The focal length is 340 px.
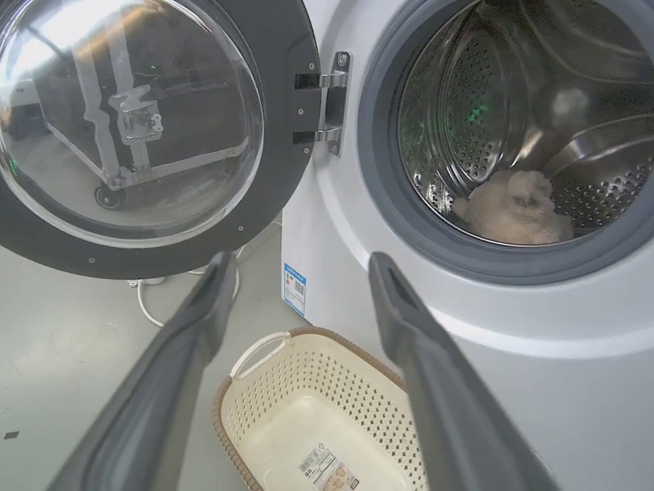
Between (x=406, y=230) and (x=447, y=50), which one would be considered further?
(x=447, y=50)

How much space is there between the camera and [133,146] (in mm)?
330

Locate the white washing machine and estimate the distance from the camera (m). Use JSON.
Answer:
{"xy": [540, 382], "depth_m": 0.403}

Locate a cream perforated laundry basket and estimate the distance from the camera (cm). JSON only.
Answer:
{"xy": [295, 382], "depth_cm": 59.5}

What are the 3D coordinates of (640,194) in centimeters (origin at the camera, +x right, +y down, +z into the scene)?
(26.7, -4.4, 29.9)

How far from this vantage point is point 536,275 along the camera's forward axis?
1.263 ft

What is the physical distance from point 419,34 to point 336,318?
0.469 meters

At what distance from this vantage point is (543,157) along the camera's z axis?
0.667 m

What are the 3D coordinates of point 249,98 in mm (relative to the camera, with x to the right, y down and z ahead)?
(-81, -154, 340)

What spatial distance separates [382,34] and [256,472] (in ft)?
2.089

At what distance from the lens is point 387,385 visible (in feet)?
1.679

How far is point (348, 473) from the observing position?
51.7 cm

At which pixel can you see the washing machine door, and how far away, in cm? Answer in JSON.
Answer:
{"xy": [295, 178], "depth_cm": 49.9}

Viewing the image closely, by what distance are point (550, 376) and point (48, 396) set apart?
0.792 meters

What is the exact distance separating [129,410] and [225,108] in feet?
1.118

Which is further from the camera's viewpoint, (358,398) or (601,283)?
(358,398)

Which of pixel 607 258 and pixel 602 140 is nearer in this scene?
pixel 607 258

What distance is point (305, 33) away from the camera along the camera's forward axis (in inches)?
15.44

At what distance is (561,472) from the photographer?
424 millimetres

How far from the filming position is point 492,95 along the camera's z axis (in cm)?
68.4
